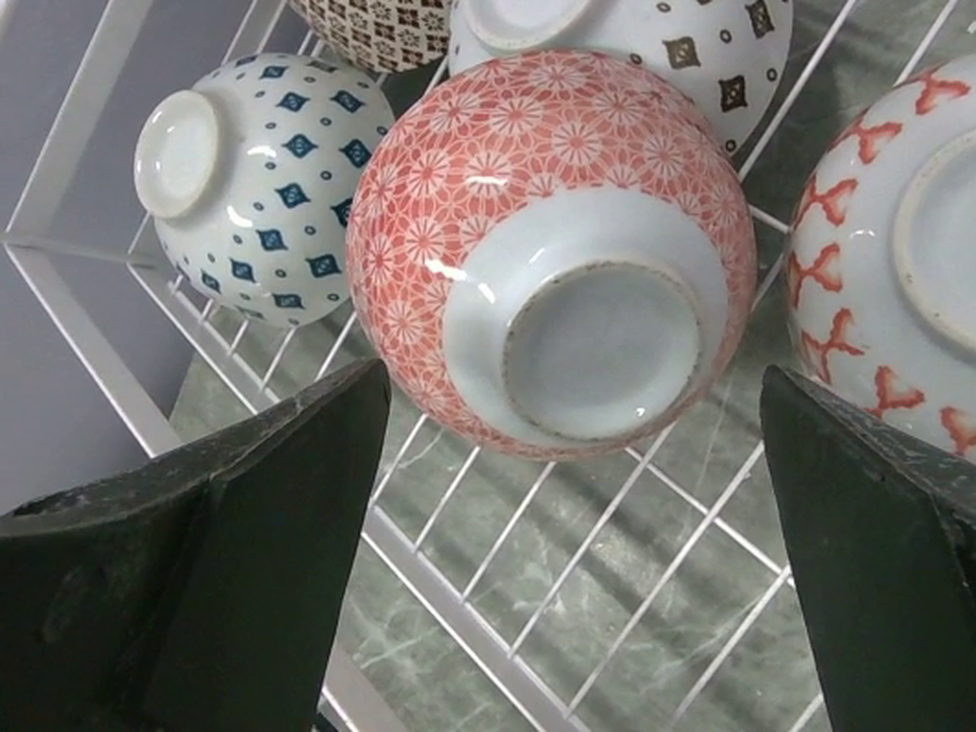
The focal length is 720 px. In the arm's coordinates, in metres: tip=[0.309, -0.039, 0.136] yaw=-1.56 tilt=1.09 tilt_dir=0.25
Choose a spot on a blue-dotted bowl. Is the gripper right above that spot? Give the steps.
Blue-dotted bowl: at (252, 157)
Spot straight below the gripper: (617, 389)
Gap right in the image ≈ -0.147 m
Gap up in the image ≈ 0.086 m
Image right, in the arm's axes = (cos(yaw), sin(yaw)) = (cos(-1.56), sin(-1.56)) = (0.011, -1.000)
Image up, in the arm's axes = (-sin(yaw), cos(yaw)) = (1.000, 0.011)
Move = gap right × image right + gap up × image up = -0.147 × (0.011, -1.000) + 0.086 × (1.000, 0.011) = (0.084, 0.148) m
Goal = tip + move = (0.309, -0.039) + (0.084, 0.148) = (0.393, 0.109) m
Distance to move = √(0.084² + 0.148²) = 0.170 m
Lined up (within 0.02 m)? 0.170 ≥ 0.02, so no
